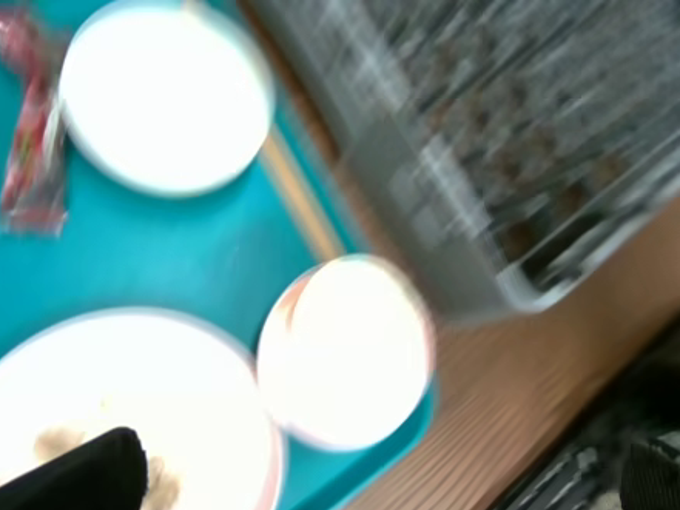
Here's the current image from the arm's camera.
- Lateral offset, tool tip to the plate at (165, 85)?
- 13.6 centimetres left.
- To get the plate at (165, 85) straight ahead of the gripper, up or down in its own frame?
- Up.
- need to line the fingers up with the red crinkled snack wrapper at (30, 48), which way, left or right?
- Left.
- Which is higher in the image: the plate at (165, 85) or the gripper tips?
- The plate at (165, 85).
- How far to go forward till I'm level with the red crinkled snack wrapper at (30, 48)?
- 24.7 centimetres.
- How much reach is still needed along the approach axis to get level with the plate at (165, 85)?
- 26.0 centimetres.
